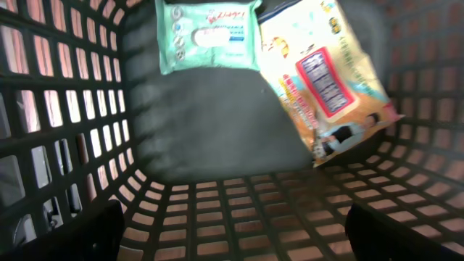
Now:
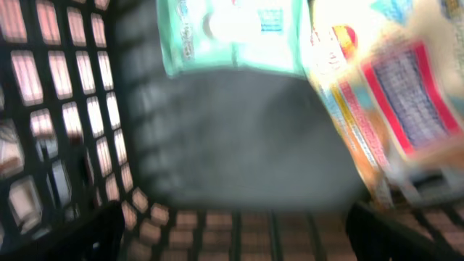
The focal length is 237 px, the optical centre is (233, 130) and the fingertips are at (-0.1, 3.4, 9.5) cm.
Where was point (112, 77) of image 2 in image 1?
[120, 76]
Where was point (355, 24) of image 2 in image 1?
[285, 36]
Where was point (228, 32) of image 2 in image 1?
[208, 42]
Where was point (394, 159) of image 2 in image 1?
[322, 122]
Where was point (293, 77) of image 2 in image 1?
[252, 72]
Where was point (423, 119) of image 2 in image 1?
[334, 94]
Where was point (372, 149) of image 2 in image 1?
[308, 117]
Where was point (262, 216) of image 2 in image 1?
[239, 179]
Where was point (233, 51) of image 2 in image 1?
[212, 55]
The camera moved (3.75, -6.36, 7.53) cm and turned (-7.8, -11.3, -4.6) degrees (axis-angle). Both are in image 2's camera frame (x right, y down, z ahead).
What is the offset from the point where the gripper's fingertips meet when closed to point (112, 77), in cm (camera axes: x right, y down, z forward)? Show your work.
Same point in image 1: (120, 76)
Lens distortion: small
With the camera's turn undone = (120, 76) rotated by (7.8, 11.3, 4.6) degrees = (175, 39)
Disparity in x = 175 - 112 = 63 px
Pixels from centre = 175 - 233 = -58 px
Depth = (focal length × move right - pixels from centre × move ahead) / disparity = (237 × 3.75 - (-58) × 7.53) / 63 = (888.75 - (-436.74)) / 63 = 1325.49 / 63 = 21.0 cm
Right of the camera ≈ -10.9 cm
Down from the camera ≈ -4.8 cm
From the fingertips = (right, down, depth) - fingertips = (-10.9, -4.8, 21.0) - (-0.1, 3.4, 9.5) = (-10.8, -8.2, 11.5) cm
If I closed now, would that point be between the fingertips? no
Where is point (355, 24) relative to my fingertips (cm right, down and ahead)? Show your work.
Same point in image 1: (285, 36)
Lens distortion: small
With the camera's turn undone = (285, 36) rotated by (7.8, 11.3, 4.6) degrees = (353, -5)
Disparity in y = -5 - 24 = -29 px
Pixels from centre = -5 - 130 = -135 px
Depth = (focal length × move down - pixels from centre × move ahead) / disparity = (237 × (-6.36) - (-135) × 7.53) / (-29) = (-1507.32 - (-1016.55)) / (-29) = -490.77 / (-29) = 16.9 cm
Right of the camera ≈ 8.8 cm
Down from the camera ≈ -7.7 cm
From the fingertips = (right, down, depth) - fingertips = (8.8, -7.7, 16.9) - (-0.1, 3.4, 9.5) = (8.9, -11.1, 7.4) cm
If I closed now, would that point be between the fingertips? no
